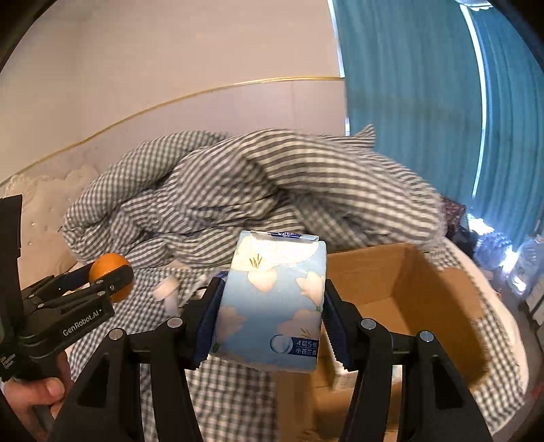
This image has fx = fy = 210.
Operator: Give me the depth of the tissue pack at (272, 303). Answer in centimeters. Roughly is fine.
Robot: 10
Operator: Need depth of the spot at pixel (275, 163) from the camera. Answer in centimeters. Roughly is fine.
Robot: 41
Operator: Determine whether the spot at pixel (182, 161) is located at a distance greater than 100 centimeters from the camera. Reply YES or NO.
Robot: NO
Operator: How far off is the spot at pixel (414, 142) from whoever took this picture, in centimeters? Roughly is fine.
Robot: 126
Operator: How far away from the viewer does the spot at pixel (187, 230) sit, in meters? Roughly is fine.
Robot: 0.57
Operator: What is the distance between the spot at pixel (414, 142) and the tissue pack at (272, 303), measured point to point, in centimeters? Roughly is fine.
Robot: 175
